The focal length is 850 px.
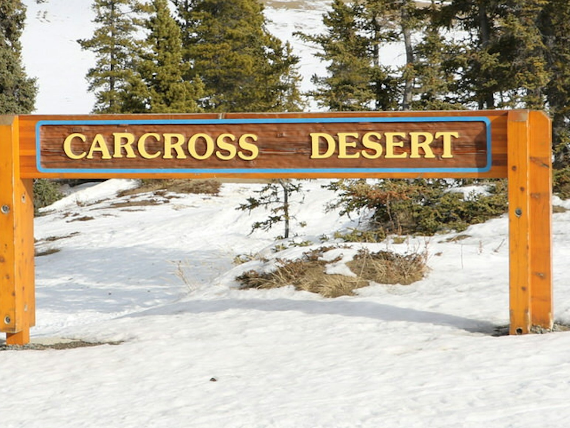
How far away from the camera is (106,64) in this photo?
39.1 metres

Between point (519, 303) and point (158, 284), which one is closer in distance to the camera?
point (519, 303)

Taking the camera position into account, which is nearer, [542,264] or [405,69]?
[542,264]

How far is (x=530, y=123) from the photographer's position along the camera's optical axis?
7.51 m

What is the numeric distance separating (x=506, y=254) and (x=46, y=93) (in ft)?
200

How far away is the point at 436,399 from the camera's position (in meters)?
6.04

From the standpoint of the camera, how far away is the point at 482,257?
36.9ft

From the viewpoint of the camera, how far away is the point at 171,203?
83.9 ft

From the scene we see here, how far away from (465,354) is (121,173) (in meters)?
3.49

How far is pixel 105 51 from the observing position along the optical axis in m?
37.7

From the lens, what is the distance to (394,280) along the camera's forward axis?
9967 millimetres

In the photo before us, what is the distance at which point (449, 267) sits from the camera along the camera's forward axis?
10.7m

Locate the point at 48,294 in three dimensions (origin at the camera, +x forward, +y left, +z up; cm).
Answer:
(1336, 371, -125)

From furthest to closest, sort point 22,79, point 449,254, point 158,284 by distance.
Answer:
1. point 22,79
2. point 158,284
3. point 449,254

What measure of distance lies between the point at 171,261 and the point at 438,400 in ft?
35.3

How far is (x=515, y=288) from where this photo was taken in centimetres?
758

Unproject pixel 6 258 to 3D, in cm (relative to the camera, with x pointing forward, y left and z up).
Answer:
(809, 267, -42)

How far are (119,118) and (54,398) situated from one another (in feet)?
9.08

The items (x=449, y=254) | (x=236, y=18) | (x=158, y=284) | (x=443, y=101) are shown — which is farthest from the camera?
(x=236, y=18)

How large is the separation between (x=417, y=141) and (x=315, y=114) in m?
0.95

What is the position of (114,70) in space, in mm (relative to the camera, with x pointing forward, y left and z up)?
(37087, 7567, 6365)

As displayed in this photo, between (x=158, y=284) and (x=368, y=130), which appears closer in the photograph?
(x=368, y=130)

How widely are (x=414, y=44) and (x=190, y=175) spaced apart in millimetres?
12669
